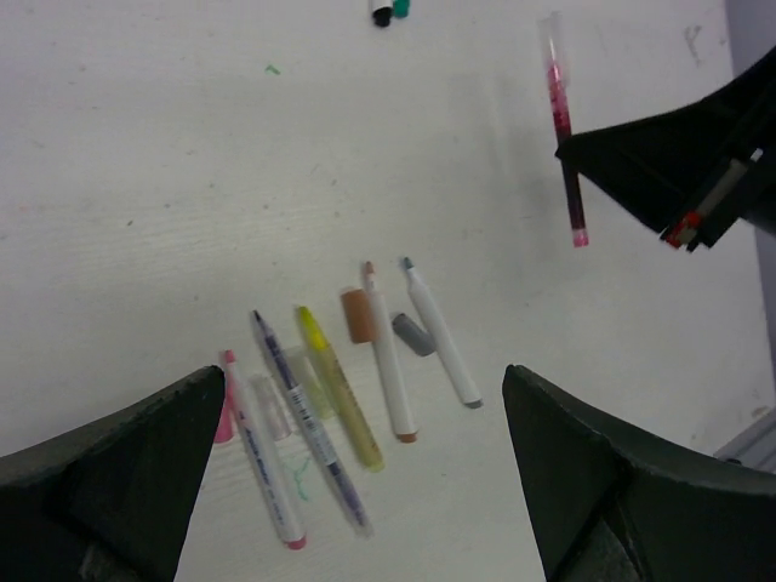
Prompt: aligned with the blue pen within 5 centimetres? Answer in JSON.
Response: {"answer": false}

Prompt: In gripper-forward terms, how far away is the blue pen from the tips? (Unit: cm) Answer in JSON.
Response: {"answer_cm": 3.7}

